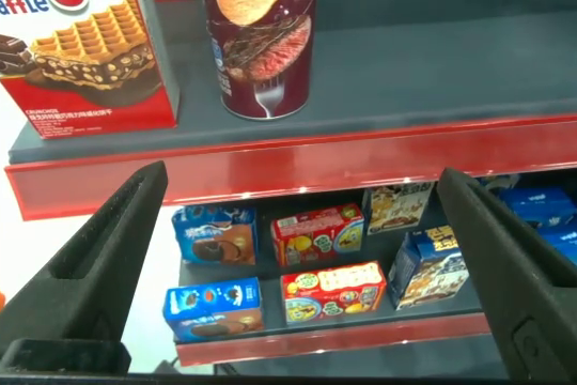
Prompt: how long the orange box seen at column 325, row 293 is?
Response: 13.9cm

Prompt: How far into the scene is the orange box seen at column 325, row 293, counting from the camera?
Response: 46.8cm

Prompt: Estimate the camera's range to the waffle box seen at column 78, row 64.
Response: 19.6cm

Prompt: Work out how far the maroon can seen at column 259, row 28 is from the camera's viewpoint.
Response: 19.2cm

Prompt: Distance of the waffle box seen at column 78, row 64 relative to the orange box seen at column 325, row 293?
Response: 38.4cm

